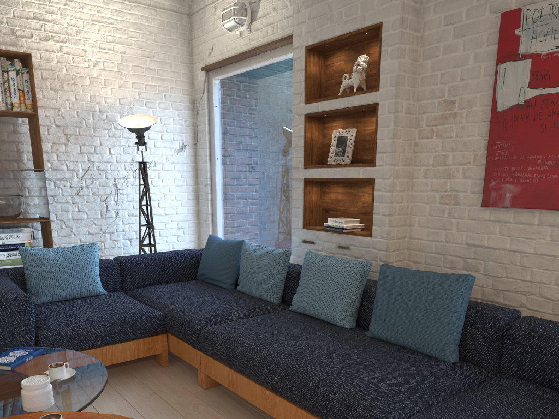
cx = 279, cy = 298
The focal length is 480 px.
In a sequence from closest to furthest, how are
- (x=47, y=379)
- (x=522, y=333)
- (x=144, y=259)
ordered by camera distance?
(x=47, y=379) < (x=522, y=333) < (x=144, y=259)

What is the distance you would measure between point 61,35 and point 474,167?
3606 mm

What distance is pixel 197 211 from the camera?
517cm

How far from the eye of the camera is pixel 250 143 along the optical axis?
4411mm

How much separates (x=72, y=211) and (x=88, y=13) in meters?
1.73

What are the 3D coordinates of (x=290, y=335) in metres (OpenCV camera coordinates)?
(0.06, 0.20, 2.60)

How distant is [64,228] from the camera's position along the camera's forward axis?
172 inches

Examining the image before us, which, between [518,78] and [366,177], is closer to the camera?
[518,78]

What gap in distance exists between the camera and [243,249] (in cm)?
362

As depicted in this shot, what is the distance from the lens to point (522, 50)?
7.61 ft

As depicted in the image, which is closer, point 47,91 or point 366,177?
point 366,177

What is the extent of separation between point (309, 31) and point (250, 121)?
124cm

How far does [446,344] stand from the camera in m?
2.23

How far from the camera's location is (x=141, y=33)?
14.6ft

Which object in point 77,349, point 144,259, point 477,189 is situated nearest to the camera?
point 477,189

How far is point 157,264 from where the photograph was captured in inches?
154

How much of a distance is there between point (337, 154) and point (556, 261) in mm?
1566

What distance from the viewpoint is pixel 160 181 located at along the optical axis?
4.85 meters

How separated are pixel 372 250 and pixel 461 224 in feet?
1.87

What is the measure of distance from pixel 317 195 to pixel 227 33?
190 centimetres

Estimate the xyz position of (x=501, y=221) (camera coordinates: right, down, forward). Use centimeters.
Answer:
(120, -41, 256)

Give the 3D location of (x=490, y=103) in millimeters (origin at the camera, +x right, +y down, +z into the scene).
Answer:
(1114, -1029, 2512)

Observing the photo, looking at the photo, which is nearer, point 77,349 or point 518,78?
point 518,78
